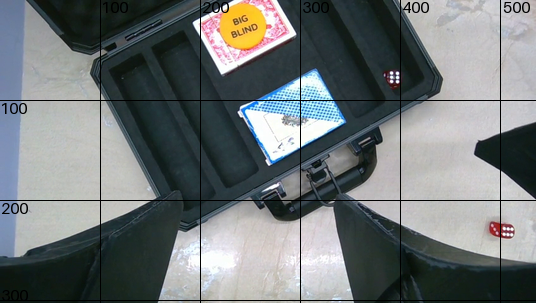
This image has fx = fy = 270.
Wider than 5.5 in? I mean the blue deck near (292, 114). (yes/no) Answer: No
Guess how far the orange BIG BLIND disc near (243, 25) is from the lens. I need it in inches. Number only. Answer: 11.2
